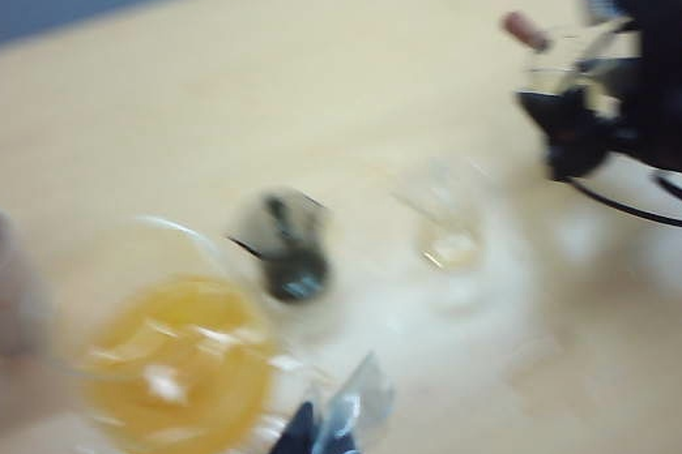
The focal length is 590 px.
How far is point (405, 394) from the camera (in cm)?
38.3
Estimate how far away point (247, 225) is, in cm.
42.2
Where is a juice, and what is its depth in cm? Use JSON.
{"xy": [178, 371], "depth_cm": 22.9}
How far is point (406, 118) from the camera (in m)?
0.556
